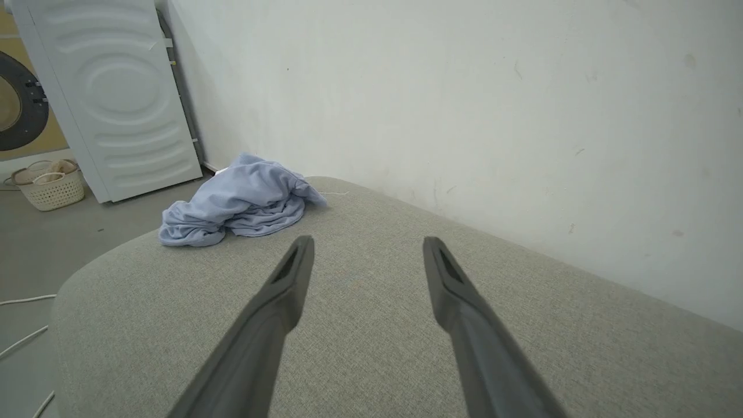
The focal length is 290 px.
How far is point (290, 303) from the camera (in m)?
0.082
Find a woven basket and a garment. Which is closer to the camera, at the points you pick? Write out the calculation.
Woven basket: at (51, 185), depth ~ 123.3 cm
Garment: at (237, 204), depth ~ 39.3 cm
Depths: 39.3 < 123.3
Closer to the camera: garment
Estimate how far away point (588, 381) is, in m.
0.222
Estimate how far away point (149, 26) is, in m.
1.213
